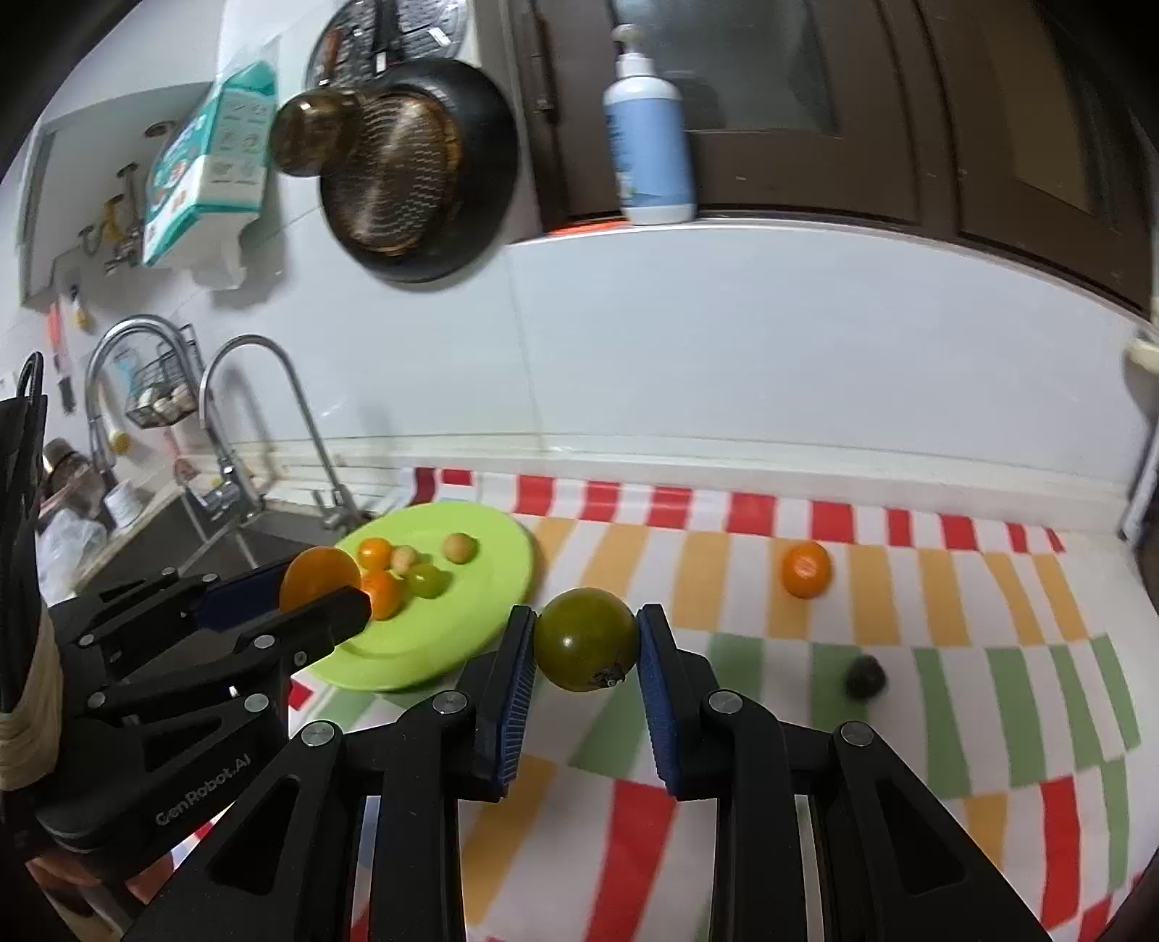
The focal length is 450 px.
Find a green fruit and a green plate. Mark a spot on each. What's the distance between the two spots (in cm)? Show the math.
Green fruit: at (585, 632), depth ≈ 10.6 cm
Green plate: at (432, 635), depth ≈ 30.6 cm
Offset in the image plane ≈ 13.2 cm
Depth offset = 30.6 - 10.6 = 20.0 cm
Straight-line distance = √(offset in the image plane² + depth offset²) = √(13.2² + 20.0²) = 24.0 cm
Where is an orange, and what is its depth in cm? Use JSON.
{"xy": [806, 570], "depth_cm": 28.3}
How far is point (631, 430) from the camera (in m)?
0.406
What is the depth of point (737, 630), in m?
0.284
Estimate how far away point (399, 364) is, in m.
0.440
